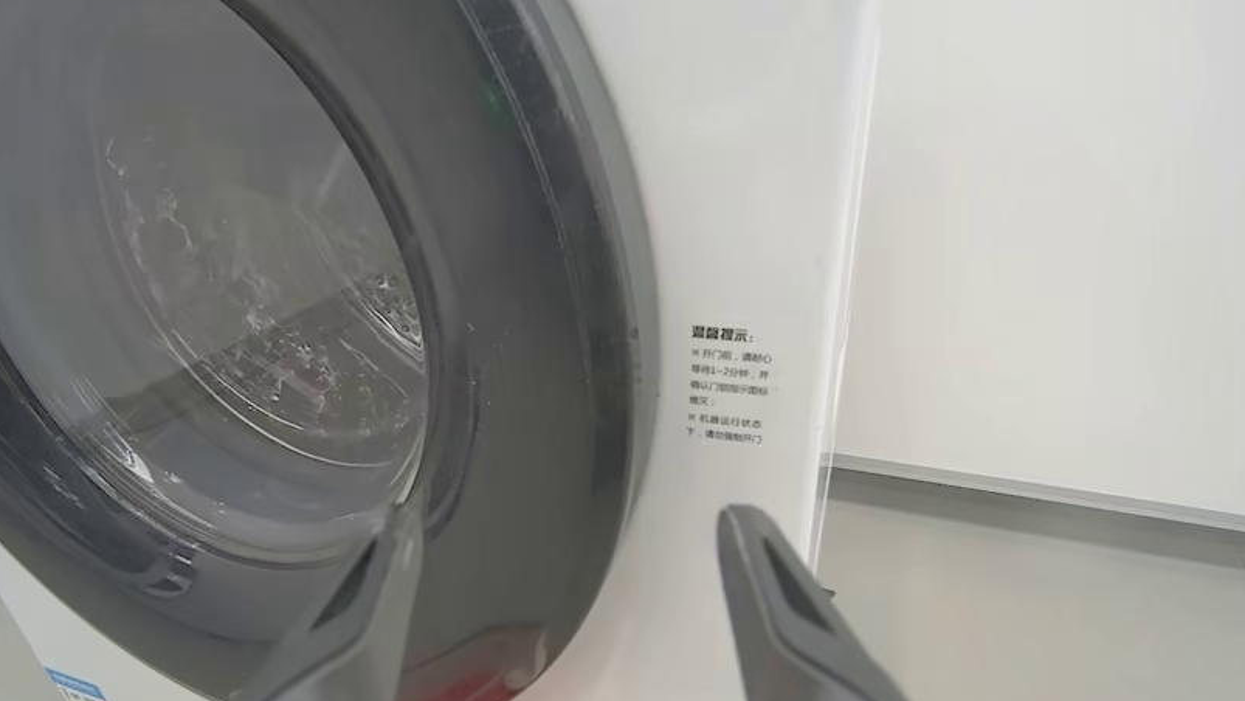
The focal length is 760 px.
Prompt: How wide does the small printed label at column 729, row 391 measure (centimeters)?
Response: approx. 3 cm

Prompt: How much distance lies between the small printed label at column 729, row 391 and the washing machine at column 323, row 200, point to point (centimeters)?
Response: approx. 20 cm

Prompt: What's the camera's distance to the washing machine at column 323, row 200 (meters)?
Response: approx. 0.33 m

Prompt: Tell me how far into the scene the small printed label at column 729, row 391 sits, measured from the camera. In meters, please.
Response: approx. 0.27 m

